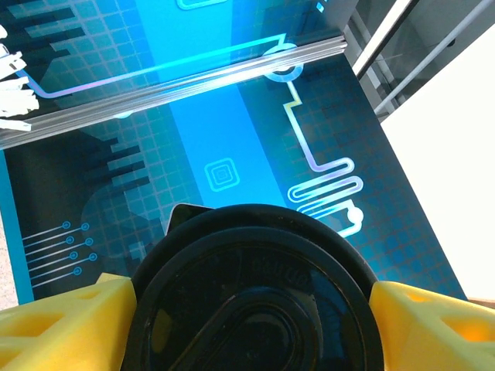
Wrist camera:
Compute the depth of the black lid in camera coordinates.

roughly 84 mm

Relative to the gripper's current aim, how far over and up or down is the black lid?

left 1 mm, then up 7 mm

